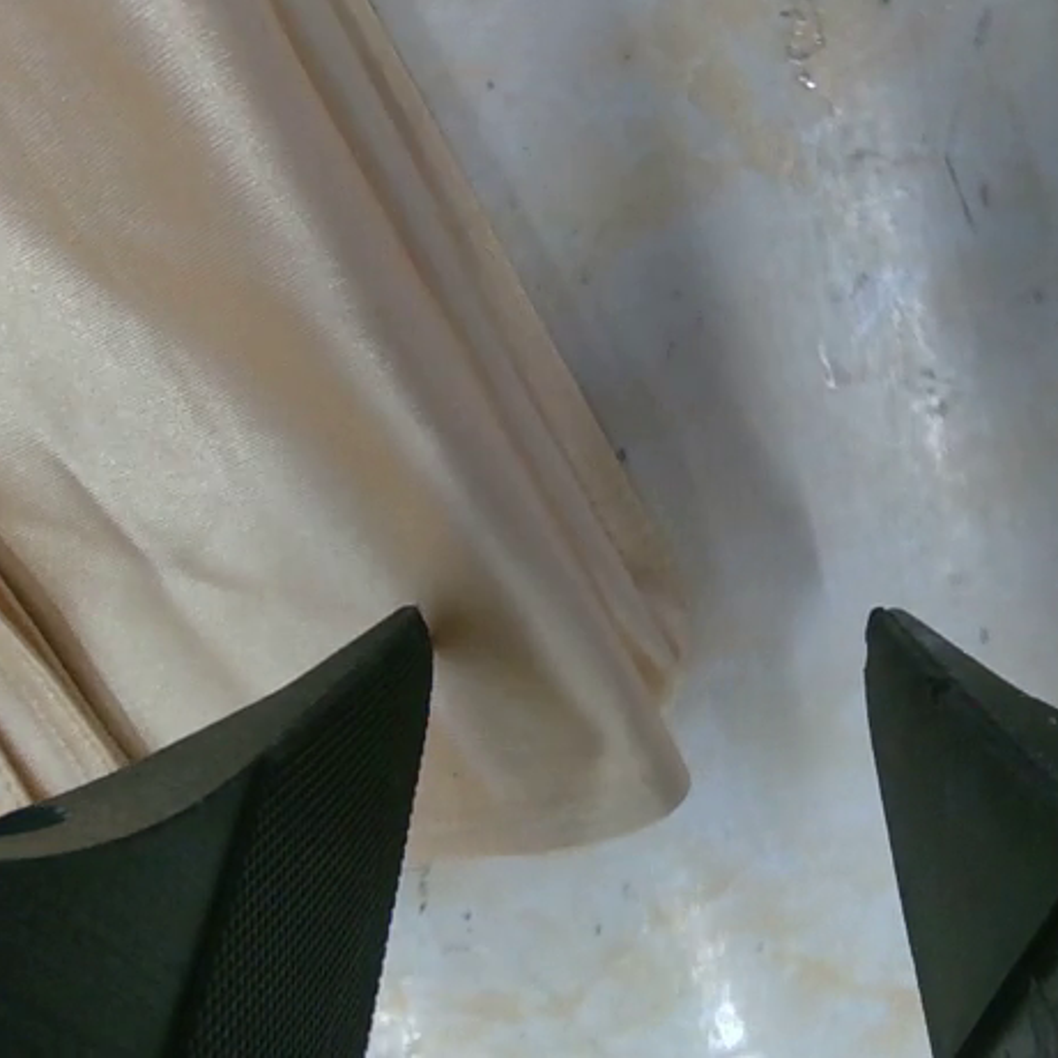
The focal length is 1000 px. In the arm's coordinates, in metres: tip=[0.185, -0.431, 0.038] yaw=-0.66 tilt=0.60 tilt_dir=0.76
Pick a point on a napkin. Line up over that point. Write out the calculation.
Napkin: pixel (120, 371)
Spot straight below the gripper: (640, 598)
Offset right in the picture ≈ -0.078 m
Offset up in the picture ≈ 0.038 m
Picture right, in the arm's axes = (cos(yaw), sin(yaw)) = (cos(-0.66), sin(-0.66)) = (0.790, -0.613)
Picture up, in the arm's axes = (-sin(yaw), cos(yaw)) = (0.613, 0.790)
Move = offset right × picture right + offset up × picture up = -0.078 × (0.790, -0.613) + 0.038 × (0.613, 0.790) = (-0.038, 0.078) m
New position = tip + move = (0.185, -0.431) + (-0.038, 0.078) = (0.147, -0.353) m
Distance to move = √((-0.038)² + 0.078²) = 0.087 m
Lined up before the move (within 0.02 m)? 0.087 ≥ 0.02, so no
